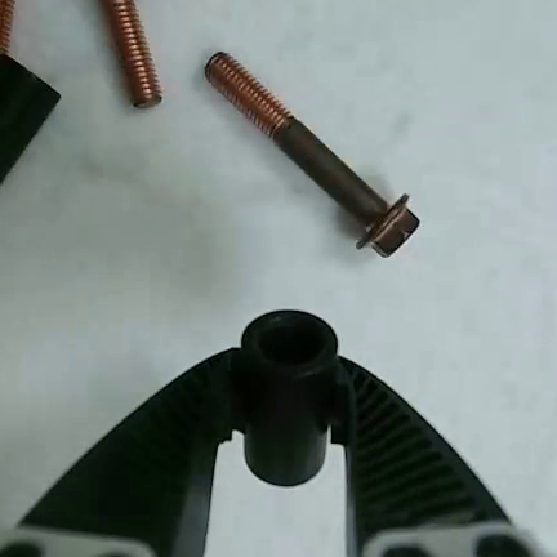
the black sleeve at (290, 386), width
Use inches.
About 0.8 inches, judging by the image.
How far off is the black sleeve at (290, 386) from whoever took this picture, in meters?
I'd say 0.118 meters.
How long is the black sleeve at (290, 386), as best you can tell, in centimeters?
4.1 centimeters.
